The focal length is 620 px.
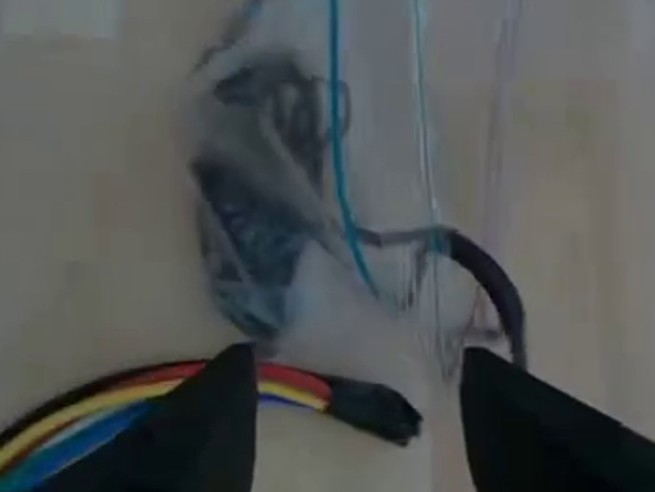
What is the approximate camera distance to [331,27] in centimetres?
27.3

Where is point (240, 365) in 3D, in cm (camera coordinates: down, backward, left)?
(1.9, -9.5, 1.4)

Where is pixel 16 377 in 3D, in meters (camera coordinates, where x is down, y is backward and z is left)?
(0.047, -0.213, 0.112)

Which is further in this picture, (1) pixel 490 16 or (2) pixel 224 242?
(1) pixel 490 16

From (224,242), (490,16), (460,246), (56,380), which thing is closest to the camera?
(56,380)

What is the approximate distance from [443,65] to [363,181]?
69 millimetres

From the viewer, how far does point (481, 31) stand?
295 millimetres

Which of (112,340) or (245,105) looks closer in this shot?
(112,340)

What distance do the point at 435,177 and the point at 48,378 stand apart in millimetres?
178

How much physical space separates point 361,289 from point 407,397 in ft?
0.158

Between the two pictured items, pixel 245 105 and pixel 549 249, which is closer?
pixel 245 105

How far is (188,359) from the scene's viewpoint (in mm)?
231

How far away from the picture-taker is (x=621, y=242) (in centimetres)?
29.7

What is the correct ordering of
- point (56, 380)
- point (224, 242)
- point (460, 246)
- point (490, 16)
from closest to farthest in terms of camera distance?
point (56, 380), point (224, 242), point (460, 246), point (490, 16)

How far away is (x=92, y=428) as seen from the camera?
8.37 inches

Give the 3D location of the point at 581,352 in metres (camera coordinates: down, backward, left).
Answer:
(0.048, -0.280, -0.114)

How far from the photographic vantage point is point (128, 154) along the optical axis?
0.238 meters

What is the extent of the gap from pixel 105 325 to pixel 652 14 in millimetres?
307

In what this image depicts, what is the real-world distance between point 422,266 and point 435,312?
20 millimetres

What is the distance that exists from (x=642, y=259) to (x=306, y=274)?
16.5 centimetres

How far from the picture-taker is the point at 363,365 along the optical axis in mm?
250

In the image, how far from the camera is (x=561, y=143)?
0.297 m

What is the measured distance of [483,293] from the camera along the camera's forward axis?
0.890ft
